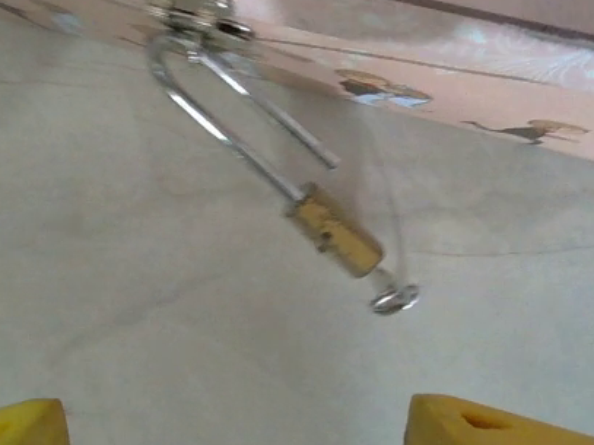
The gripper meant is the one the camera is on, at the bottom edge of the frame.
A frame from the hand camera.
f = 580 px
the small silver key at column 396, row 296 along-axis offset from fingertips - 3.1 inches
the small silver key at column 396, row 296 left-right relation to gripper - Right
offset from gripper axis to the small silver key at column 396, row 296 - 2.0 inches to the right, then 1.1 inches down
